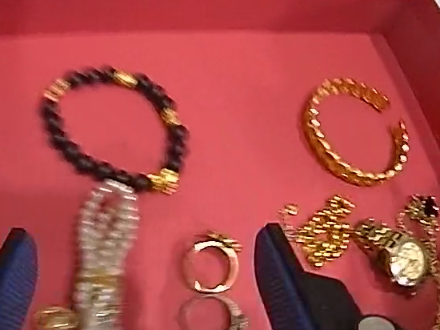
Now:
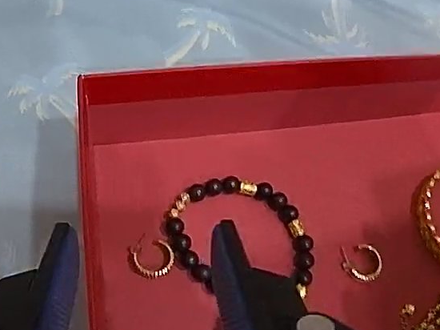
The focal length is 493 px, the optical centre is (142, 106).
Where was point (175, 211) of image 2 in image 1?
[51, 95]
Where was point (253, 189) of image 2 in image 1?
[131, 80]
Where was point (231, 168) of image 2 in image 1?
[110, 59]
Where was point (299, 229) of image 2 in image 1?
[174, 118]
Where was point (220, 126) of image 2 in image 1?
[105, 24]
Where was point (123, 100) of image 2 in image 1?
out of view
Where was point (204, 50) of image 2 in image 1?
out of view
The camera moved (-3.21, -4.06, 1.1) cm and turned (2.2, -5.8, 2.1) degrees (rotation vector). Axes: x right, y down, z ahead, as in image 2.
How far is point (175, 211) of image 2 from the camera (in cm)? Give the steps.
Same point in image 1: (51, 95)
Lens distortion: small
Without the rotation = (51, 95) rotated by (-2.2, 5.8, -2.1) degrees = (102, 116)
Parallax in y = 116 - 211 = -95 px
Pixels from centre = 116 - 106 = 10 px
Depth = (focal length * move down - pixels from centre * move ahead) / parallax = (493 * (-4.06) - 10 * 1.1) / (-95) = (-2001.58 - 11) / (-95) = -2012.58 / (-95) = 21.2 cm
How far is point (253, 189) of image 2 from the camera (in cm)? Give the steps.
Same point in image 1: (131, 80)
Lens distortion: small
Without the rotation = (131, 80) rotated by (-2.2, 5.8, -2.1) degrees = (180, 98)
Parallax in y = 98 - 189 = -91 px
Pixels from centre = 98 - 106 = -8 px
Depth = (focal length * move down - pixels from centre * move ahead) / parallax = (493 * (-4.06) - (-8) * 1.1) / (-91) = (-2001.58 - (-8.8)) / (-91) = -1992.78 / (-91) = 21.9 cm
